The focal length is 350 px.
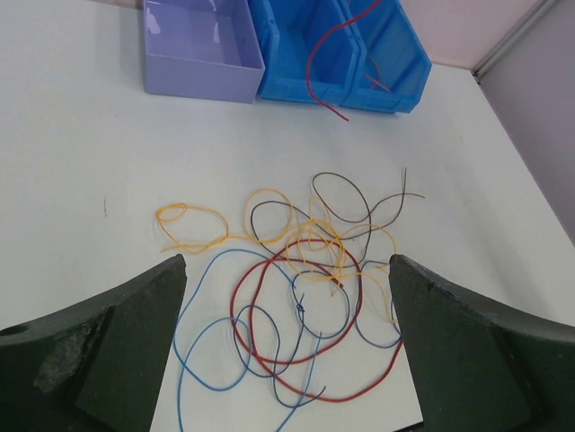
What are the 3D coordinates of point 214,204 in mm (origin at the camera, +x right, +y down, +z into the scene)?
(-103, -19, 474)

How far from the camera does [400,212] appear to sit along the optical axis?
58.7 cm

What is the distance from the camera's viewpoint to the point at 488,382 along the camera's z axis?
76mm

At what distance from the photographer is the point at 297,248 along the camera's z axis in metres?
0.487

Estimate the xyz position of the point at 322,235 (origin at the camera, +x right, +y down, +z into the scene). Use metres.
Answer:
(0.047, 0.024, 0.512)

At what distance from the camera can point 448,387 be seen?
94 mm

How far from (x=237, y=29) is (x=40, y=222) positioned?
1.508 feet

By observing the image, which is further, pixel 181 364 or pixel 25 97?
pixel 25 97

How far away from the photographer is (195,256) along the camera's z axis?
0.432 metres

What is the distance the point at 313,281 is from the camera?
0.472 metres

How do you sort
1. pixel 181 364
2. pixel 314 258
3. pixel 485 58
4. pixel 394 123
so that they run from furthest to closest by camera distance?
pixel 485 58, pixel 394 123, pixel 314 258, pixel 181 364

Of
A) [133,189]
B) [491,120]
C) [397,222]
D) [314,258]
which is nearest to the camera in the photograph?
[133,189]

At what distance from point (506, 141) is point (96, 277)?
0.877 meters

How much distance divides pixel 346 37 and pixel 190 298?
482 mm

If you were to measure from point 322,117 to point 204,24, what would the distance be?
271 mm

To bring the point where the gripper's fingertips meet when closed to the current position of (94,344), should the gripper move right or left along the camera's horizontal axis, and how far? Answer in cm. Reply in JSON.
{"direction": "left", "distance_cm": 4.3}

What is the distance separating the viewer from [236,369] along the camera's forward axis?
38.9cm

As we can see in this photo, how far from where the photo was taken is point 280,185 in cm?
52.7

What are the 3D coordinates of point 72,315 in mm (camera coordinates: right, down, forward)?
(-52, 23, 83)

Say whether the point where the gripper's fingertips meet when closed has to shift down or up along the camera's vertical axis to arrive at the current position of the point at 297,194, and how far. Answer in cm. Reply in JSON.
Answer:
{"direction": "up", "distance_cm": 5.3}

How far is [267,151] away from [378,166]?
0.207 metres

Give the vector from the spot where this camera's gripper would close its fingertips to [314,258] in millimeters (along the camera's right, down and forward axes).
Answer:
(36, 38, 340)

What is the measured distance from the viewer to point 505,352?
69mm

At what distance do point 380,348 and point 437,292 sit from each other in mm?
398

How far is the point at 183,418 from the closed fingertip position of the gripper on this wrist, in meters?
0.292

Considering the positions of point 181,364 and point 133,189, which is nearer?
point 181,364
